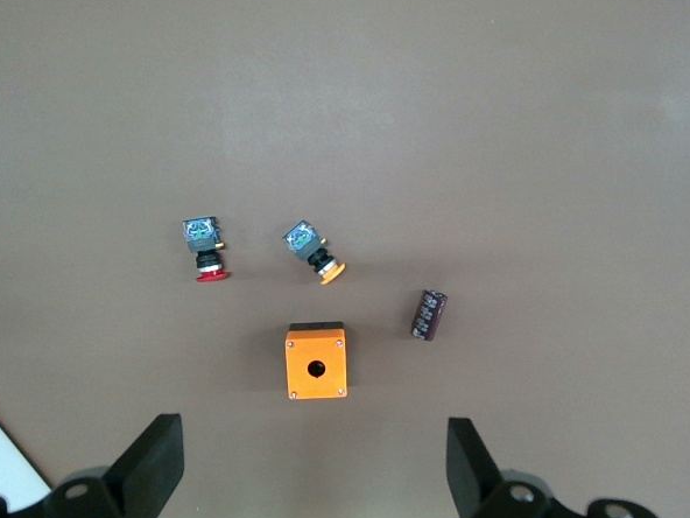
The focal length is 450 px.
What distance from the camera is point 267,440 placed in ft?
2.074

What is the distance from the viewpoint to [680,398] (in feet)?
2.094

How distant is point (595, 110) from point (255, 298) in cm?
49.1

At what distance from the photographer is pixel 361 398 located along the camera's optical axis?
0.624 m

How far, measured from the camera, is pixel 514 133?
0.561 meters

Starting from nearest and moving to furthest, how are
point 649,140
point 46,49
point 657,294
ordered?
point 46,49 → point 649,140 → point 657,294

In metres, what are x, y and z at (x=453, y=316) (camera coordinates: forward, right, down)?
(0.604, 0.146, 0.078)

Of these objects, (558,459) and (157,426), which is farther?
(558,459)

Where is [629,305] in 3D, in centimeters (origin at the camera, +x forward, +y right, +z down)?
(60.9, 39.1, 6.3)

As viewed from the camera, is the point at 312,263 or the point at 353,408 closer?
the point at 312,263

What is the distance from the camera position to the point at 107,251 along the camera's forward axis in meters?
0.575

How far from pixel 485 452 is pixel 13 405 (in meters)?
0.708

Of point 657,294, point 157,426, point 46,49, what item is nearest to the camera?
point 157,426

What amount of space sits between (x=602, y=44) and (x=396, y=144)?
276mm

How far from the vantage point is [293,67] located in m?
0.539

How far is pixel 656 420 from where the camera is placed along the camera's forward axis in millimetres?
644

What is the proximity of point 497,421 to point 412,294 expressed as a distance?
0.751ft

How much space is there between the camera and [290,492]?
25.56 inches

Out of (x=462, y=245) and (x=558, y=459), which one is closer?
(x=462, y=245)

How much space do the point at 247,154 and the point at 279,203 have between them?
7.0cm

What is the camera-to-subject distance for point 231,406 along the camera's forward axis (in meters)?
0.620

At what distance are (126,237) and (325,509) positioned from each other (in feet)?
1.559

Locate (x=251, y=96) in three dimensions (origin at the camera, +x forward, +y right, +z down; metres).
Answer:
(0.544, -0.113, -0.195)
